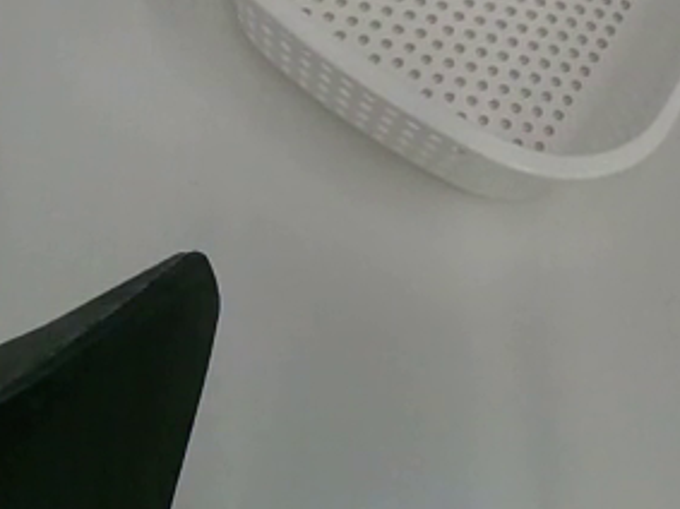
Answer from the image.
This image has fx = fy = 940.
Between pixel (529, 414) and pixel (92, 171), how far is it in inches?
8.7 inches.
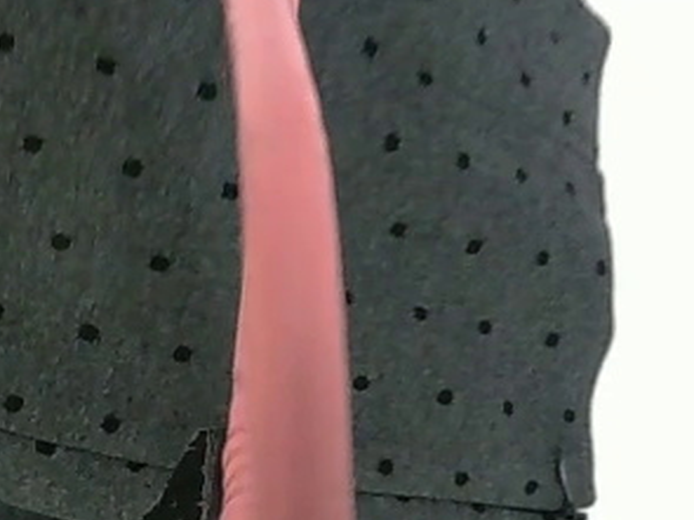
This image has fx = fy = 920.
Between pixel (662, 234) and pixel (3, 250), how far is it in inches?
8.5 inches.
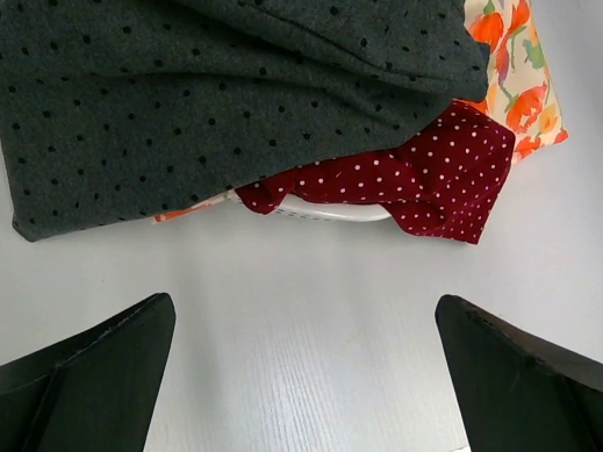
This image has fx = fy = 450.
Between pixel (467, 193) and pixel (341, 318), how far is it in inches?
5.8 inches.
